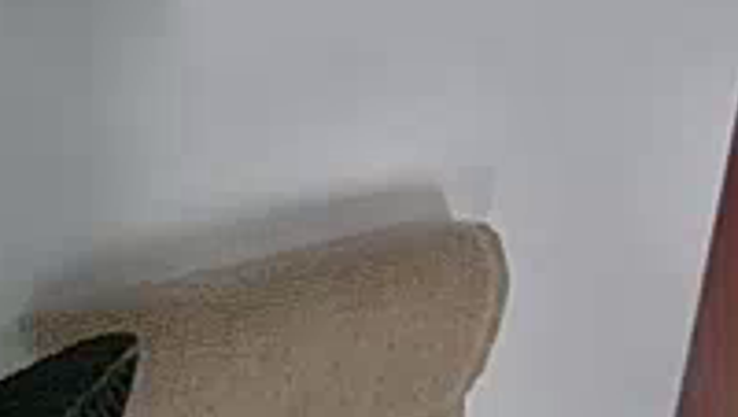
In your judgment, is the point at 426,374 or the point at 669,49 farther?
the point at 669,49

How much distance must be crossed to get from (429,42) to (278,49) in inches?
2.58

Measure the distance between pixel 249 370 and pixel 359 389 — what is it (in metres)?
0.053

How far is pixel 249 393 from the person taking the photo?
292 mm

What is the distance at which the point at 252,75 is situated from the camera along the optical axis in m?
0.270

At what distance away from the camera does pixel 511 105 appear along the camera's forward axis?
347mm

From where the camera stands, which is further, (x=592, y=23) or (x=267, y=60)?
(x=592, y=23)

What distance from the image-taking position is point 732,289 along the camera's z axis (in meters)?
2.414

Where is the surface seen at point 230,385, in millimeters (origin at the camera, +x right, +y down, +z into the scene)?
(-46, 59, 286)

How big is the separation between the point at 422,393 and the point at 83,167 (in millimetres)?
170

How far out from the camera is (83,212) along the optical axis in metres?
0.256

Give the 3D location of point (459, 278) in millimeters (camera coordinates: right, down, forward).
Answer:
(38, 29, 336)

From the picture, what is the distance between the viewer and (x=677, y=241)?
474 millimetres

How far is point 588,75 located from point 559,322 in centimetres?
13.8

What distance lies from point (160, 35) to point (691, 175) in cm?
33.2

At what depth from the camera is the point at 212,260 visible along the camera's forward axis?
0.289 meters

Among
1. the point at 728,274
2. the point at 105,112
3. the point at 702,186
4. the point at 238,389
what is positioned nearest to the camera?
the point at 105,112

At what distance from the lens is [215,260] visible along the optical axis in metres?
0.290

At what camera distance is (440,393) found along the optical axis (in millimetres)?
352

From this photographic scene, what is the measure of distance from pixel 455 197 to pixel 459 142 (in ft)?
0.084

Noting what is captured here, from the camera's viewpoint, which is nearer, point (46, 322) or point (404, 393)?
point (46, 322)

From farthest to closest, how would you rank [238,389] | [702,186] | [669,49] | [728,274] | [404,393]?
[728,274] > [702,186] > [669,49] > [404,393] > [238,389]

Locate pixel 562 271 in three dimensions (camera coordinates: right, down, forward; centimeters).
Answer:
(10.2, 3.3, 41.4)
